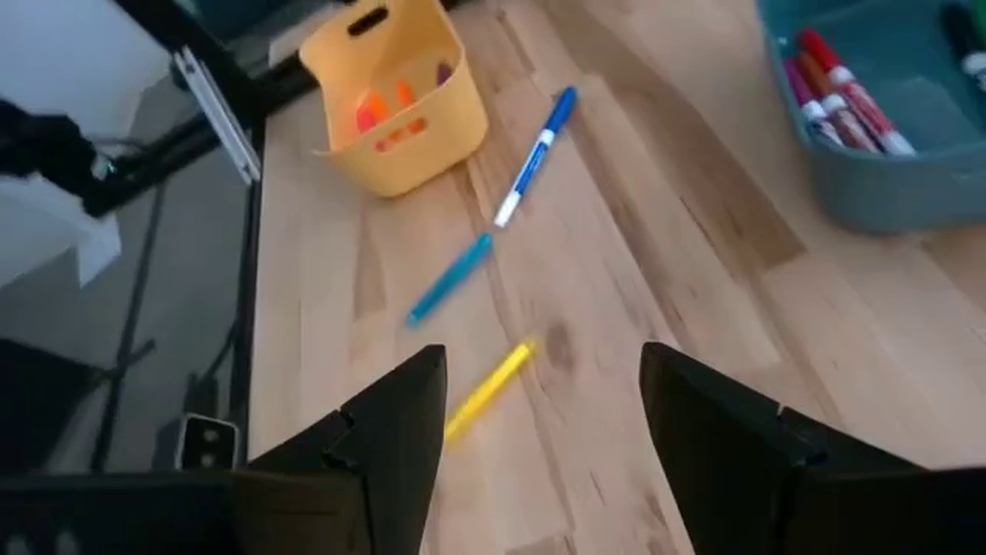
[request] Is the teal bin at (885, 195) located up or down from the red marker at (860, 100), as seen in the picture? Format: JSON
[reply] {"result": "down"}
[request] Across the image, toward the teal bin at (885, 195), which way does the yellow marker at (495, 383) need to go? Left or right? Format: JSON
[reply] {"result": "right"}
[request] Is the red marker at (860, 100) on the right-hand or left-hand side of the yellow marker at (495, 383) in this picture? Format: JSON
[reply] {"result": "right"}
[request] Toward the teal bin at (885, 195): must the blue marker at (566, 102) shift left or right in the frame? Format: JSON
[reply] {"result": "right"}
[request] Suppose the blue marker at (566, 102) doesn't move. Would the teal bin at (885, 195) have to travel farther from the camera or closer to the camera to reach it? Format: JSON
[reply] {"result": "farther"}
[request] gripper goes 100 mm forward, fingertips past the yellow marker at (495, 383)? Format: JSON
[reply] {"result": false}
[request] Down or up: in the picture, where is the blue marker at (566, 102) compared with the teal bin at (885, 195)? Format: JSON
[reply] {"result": "up"}
